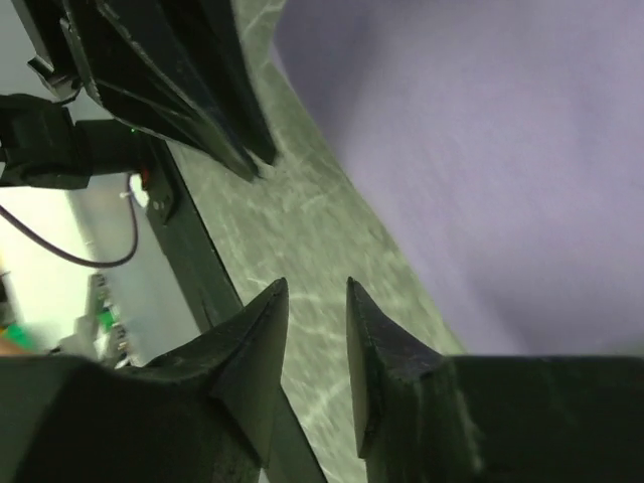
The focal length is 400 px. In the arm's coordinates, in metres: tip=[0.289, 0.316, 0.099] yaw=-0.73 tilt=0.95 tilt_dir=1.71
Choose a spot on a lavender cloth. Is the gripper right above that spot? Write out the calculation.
Lavender cloth: pixel (484, 121)
Going straight down, the gripper lands at: (444, 239)
Offset right in the picture ≈ 0.015 m
Offset up in the picture ≈ 0.059 m
Picture right, in the arm's axes = (cos(yaw), sin(yaw)) = (cos(-0.73), sin(-0.73)) = (0.745, -0.667)
Picture up, in the arm's axes = (-sin(yaw), cos(yaw)) = (0.667, 0.745)
Move = offset right × picture right + offset up × picture up = 0.015 × (0.745, -0.667) + 0.059 × (0.667, 0.745) = (0.051, 0.034) m
Target = tip + move = (0.289, 0.316) + (0.051, 0.034) = (0.340, 0.350) m
Distance to move = √(0.051² + 0.034²) = 0.061 m
Lined up (within 0.02 m)? 0.061 ≥ 0.02, so no
